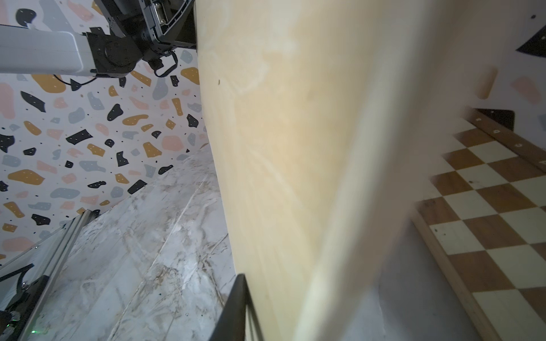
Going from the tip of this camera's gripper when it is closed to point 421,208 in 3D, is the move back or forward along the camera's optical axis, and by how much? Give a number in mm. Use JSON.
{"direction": "forward", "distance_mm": 88}

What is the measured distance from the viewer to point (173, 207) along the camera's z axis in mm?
408

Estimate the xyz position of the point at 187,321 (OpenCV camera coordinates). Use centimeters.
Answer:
(-9.7, 17.0, 22.9)

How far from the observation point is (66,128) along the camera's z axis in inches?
19.58

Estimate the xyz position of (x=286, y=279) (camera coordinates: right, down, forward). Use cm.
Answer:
(0.6, 3.7, 6.8)

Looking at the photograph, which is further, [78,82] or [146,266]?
[78,82]

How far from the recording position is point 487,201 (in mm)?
166

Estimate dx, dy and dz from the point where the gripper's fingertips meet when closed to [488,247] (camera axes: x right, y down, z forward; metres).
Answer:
(0.167, 0.005, 0.050)

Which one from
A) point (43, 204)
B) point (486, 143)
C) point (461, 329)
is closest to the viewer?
point (461, 329)

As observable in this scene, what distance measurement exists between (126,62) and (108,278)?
1.190 feet

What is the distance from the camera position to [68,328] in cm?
29.4

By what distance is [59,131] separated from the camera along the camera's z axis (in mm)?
493

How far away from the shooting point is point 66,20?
426mm

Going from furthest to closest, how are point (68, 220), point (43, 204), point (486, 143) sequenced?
point (68, 220), point (43, 204), point (486, 143)

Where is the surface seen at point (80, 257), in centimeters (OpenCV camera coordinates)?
(-41.1, 18.0, 41.7)

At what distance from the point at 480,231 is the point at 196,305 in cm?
29.5

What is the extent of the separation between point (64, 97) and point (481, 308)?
77.6cm

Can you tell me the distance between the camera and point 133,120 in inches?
21.66

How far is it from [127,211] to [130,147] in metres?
0.20

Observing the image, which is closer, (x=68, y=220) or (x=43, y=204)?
(x=43, y=204)

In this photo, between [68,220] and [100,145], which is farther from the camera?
[68,220]

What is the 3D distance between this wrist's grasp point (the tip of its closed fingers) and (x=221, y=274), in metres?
0.19

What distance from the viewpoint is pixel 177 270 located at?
0.944 ft

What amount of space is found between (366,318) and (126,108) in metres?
0.67

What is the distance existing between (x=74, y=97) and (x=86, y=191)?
0.25 m

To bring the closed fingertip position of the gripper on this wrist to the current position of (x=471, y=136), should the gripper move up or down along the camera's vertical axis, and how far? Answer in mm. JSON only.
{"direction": "up", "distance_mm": 85}

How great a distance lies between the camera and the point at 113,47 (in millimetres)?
336
